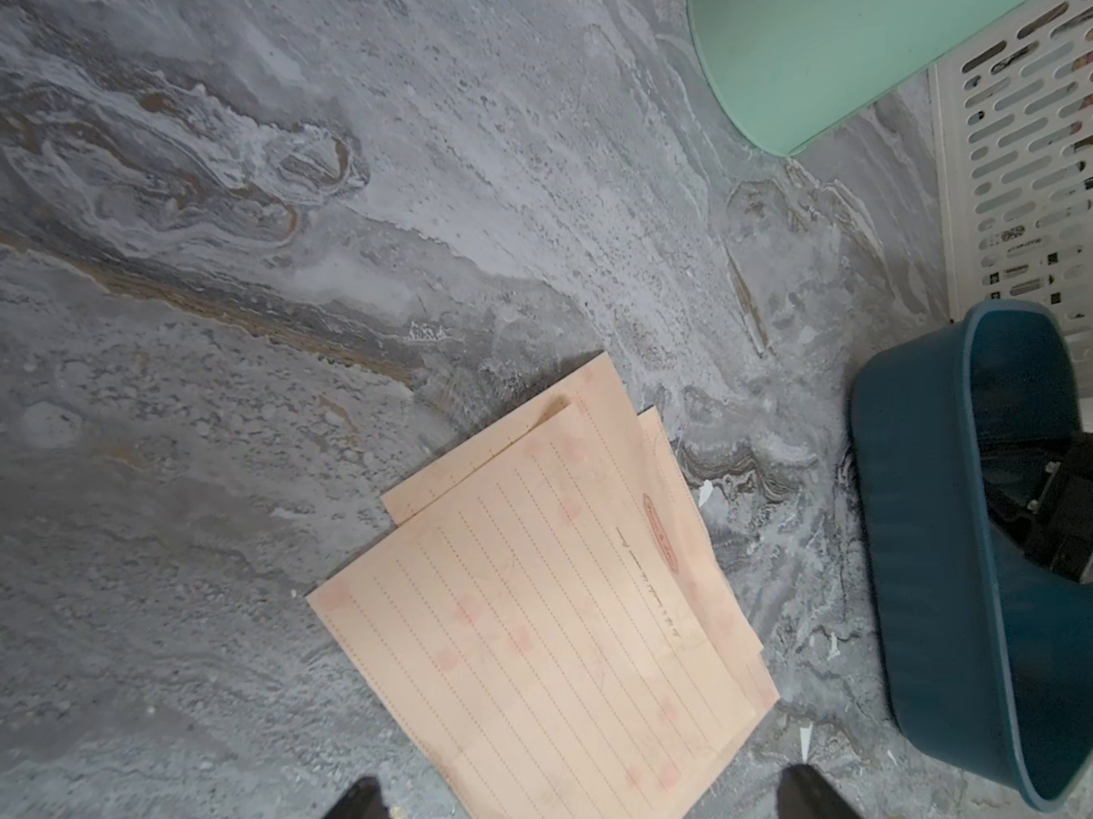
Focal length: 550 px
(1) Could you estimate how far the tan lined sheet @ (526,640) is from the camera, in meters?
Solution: Around 0.189 m
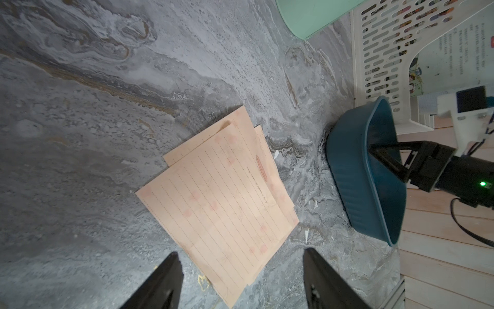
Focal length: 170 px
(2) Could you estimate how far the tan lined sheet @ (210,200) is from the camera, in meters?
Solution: Around 0.169 m
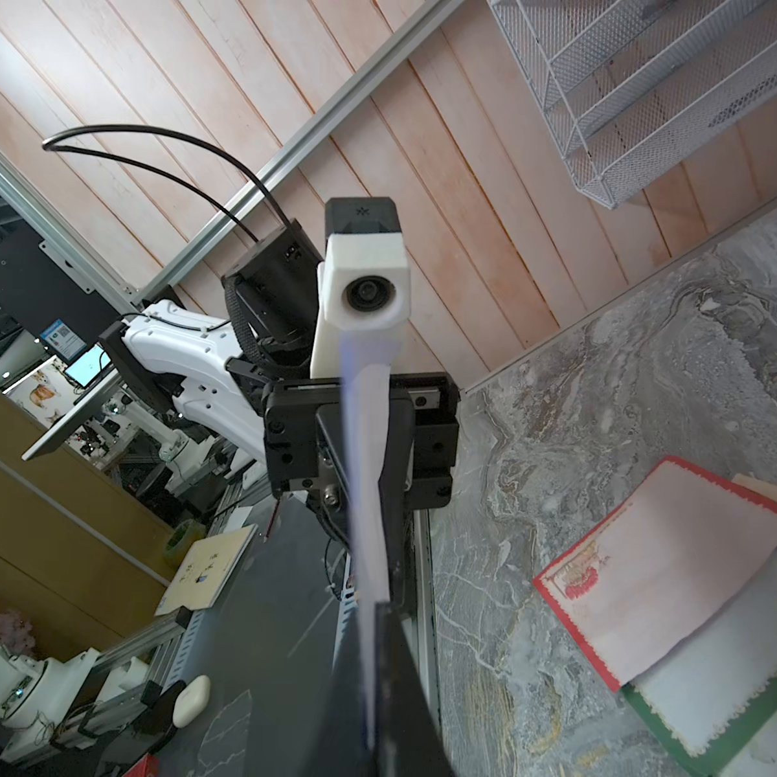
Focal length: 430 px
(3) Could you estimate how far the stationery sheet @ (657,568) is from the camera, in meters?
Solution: Around 0.351 m
